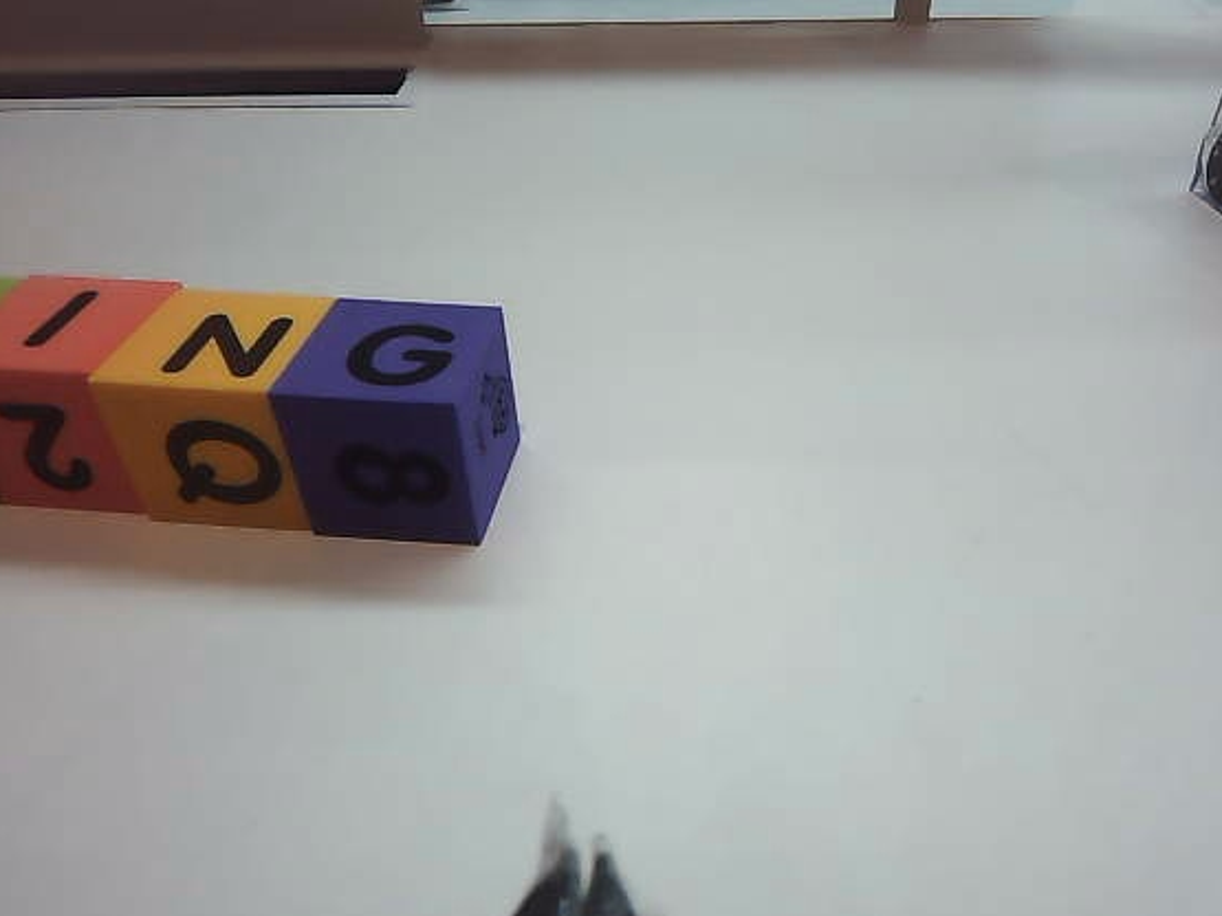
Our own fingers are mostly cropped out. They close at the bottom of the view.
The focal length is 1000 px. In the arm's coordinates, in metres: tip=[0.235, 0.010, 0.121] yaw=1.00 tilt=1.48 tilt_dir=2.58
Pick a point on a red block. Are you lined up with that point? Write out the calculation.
Red block: pixel (29, 419)
Spot straight below the gripper: below the picture
Error right in the picture ~ -0.182 m
Error up in the picture ~ 0.182 m
Picture right, in the arm's axes = (cos(yaw), sin(yaw)) = (cos(1.00), sin(1.00)) = (0.540, 0.841)
Picture up, in the arm's axes = (-sin(yaw), cos(yaw)) = (-0.841, 0.540)
Move = error right * picture right + error up * picture up = -0.182 * (0.540, 0.841) + 0.182 * (-0.841, 0.540) = (-0.251, -0.055) m
New position = tip + move = (0.235, 0.010) + (-0.251, -0.055) = (-0.016, -0.045) m
Length of the move = sqrt((-0.251)**2 + (-0.055)**2) = 0.257 m
Lined up (within 0.02 m)? 0.257 >= 0.02, so no
